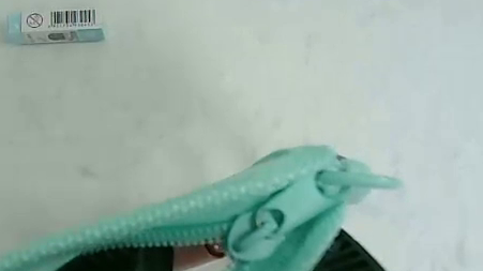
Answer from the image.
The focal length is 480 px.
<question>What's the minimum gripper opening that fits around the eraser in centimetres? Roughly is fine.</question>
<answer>2 centimetres</answer>
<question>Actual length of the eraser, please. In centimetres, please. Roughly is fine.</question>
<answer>6 centimetres</answer>
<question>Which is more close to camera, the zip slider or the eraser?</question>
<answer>The zip slider</answer>
